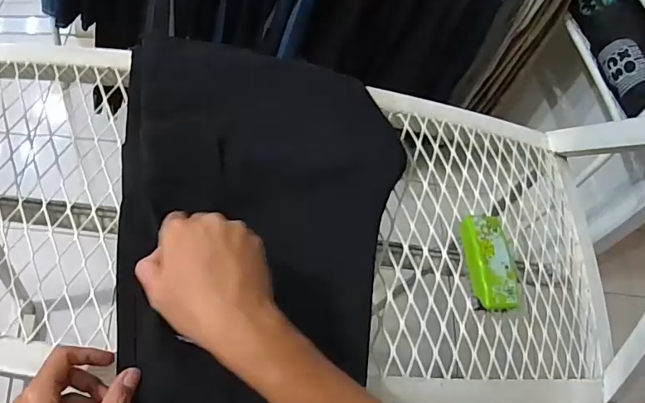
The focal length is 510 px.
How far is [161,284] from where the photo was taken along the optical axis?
13.95 inches

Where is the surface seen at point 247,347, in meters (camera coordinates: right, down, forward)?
(-0.047, 0.095, 0.322)

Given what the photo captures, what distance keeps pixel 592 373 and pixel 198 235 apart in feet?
1.700

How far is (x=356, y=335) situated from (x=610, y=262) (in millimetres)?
2388

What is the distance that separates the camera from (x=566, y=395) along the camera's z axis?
1.728 ft

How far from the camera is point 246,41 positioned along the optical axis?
4.637ft

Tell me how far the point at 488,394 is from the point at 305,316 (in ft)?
0.728

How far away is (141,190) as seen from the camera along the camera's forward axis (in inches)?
17.45

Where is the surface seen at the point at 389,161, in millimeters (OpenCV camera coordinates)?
(77, -45, 579)

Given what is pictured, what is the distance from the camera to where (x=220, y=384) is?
1.264ft

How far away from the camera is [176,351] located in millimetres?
380

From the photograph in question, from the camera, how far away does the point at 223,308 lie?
0.329 metres

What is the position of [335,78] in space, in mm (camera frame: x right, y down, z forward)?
(20, -153, 631)

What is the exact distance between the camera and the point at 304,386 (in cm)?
32.3

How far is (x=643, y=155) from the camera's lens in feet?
5.109
